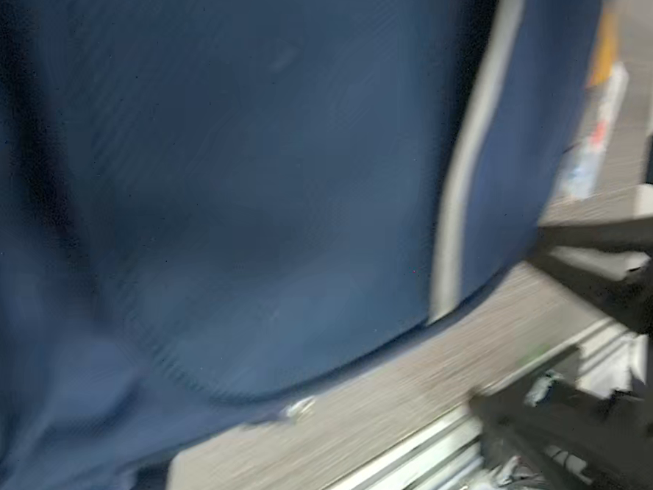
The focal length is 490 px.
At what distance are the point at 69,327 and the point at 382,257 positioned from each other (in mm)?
89

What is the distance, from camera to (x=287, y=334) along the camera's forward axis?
0.475ft

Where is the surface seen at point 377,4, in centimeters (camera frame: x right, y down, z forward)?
(1.3, -5.7, 12.5)

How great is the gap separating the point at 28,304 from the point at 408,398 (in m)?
0.31

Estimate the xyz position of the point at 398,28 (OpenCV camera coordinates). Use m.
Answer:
(0.019, -0.054, 0.131)

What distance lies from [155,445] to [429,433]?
296 mm

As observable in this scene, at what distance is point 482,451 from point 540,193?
1.132 feet

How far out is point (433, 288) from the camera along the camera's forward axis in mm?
175

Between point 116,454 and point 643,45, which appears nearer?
point 116,454

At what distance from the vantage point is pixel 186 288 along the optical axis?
0.410ft

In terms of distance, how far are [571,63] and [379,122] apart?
0.301 ft

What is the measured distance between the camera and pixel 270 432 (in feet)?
0.95

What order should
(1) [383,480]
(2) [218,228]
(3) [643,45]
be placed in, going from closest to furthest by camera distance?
(2) [218,228]
(1) [383,480]
(3) [643,45]

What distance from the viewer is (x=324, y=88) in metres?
0.13

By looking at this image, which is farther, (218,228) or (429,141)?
(429,141)

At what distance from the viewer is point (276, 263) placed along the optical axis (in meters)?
0.14

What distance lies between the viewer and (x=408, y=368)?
0.37 metres

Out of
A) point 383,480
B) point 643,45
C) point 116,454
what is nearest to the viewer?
point 116,454

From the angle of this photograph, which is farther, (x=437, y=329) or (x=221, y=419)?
(x=437, y=329)

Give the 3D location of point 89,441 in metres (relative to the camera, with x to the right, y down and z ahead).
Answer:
(-0.065, 0.050, 0.137)

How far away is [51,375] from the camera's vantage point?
121mm

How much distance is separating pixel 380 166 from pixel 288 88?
0.120 feet

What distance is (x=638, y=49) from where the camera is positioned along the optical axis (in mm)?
554
